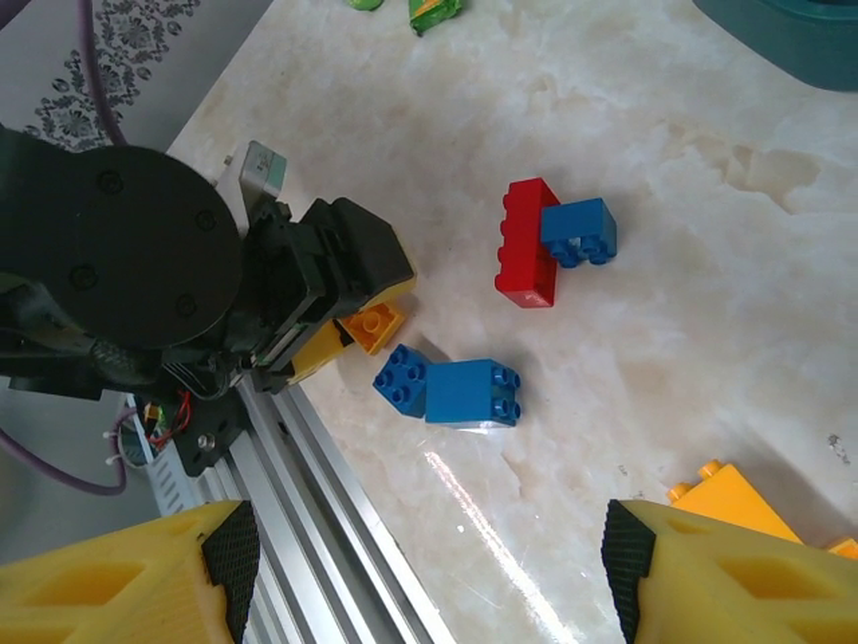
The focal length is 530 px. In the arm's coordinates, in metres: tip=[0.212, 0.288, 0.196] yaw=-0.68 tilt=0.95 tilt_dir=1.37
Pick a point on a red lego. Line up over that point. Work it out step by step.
Red lego: pixel (526, 281)
Spot straight below the gripper: (647, 521)
Error right in the picture ~ -0.037 m
Error up in the picture ~ 0.116 m
Picture right, in the arm's axes = (cos(yaw), sin(yaw)) = (cos(-0.68), sin(-0.68)) = (0.778, -0.629)
Picture up, in the arm's axes = (-sin(yaw), cos(yaw)) = (0.629, 0.778)
Move = error right * picture right + error up * picture up = -0.037 * (0.778, -0.629) + 0.116 * (0.629, 0.778) = (0.044, 0.114) m
Goal = tip + move = (0.212, 0.288) + (0.044, 0.114) = (0.256, 0.402) m
Distance to move = sqrt(0.044**2 + 0.114**2) = 0.122 m
Lined up before the move (within 0.02 m)? 0.122 >= 0.02, so no
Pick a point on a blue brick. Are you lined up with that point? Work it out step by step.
Blue brick: pixel (579, 231)
Spot straight below the gripper: (647, 521)
Error right in the picture ~ -0.006 m
Error up in the picture ~ 0.135 m
Picture right, in the arm's axes = (cos(yaw), sin(yaw)) = (cos(-0.68), sin(-0.68)) = (0.778, -0.629)
Picture up, in the arm's axes = (-sin(yaw), cos(yaw)) = (0.629, 0.778)
Move = error right * picture right + error up * picture up = -0.006 * (0.778, -0.629) + 0.135 * (0.629, 0.778) = (0.080, 0.109) m
Goal = tip + move = (0.212, 0.288) + (0.080, 0.109) = (0.292, 0.397) m
Distance to move = sqrt(0.080**2 + 0.109**2) = 0.135 m
Lined up (within 0.02 m)? 0.135 >= 0.02, so no
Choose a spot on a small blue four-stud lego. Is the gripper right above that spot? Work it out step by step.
Small blue four-stud lego: pixel (400, 381)
Spot straight below the gripper: (647, 521)
Error right in the picture ~ -0.124 m
Error up in the picture ~ 0.079 m
Picture right, in the arm's axes = (cos(yaw), sin(yaw)) = (cos(-0.68), sin(-0.68)) = (0.778, -0.629)
Picture up, in the arm's axes = (-sin(yaw), cos(yaw)) = (0.629, 0.778)
Move = error right * picture right + error up * picture up = -0.124 * (0.778, -0.629) + 0.079 * (0.629, 0.778) = (-0.047, 0.139) m
Goal = tip + move = (0.212, 0.288) + (-0.047, 0.139) = (0.165, 0.427) m
Distance to move = sqrt((-0.047)**2 + 0.139**2) = 0.147 m
Lined up (within 0.02 m)? 0.147 >= 0.02, so no
